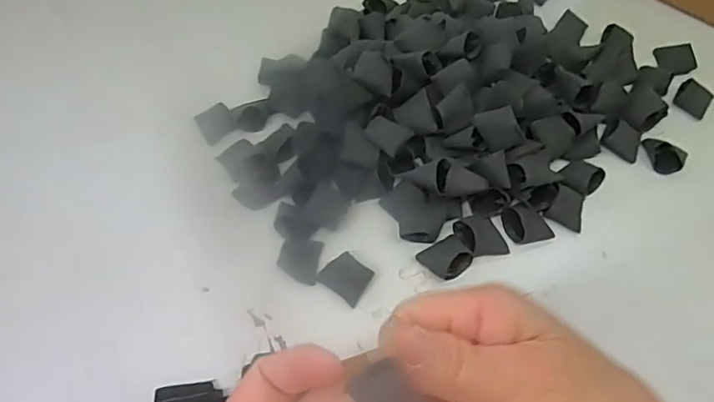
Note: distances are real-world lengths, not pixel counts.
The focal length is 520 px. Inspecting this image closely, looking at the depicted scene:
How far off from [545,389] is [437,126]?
358 millimetres

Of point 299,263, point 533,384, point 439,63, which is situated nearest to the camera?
point 533,384

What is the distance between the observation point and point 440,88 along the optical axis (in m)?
0.50

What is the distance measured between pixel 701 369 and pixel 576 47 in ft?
1.20

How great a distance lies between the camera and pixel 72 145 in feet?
1.80

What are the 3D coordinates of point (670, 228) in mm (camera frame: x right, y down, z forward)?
(290, 26, 486)

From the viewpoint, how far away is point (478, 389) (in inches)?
6.99

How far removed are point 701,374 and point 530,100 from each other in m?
0.27

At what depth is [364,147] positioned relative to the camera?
0.49m

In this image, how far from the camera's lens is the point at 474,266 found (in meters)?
0.47

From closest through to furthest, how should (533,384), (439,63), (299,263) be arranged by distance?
1. (533,384)
2. (299,263)
3. (439,63)

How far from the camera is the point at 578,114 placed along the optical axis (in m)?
0.52

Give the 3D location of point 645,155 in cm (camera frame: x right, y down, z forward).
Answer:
(28.8, -4.5, 52.4)

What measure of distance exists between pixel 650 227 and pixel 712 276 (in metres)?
0.06

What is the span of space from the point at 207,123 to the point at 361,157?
0.18 meters

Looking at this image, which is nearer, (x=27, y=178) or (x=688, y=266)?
(x=688, y=266)

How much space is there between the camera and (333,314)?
0.44 m

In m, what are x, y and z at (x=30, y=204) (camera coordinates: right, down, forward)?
(-0.318, 0.004, 0.511)

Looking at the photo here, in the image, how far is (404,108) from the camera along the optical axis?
515 mm

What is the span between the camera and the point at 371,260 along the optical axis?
1.529 ft

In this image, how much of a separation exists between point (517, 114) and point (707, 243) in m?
0.20
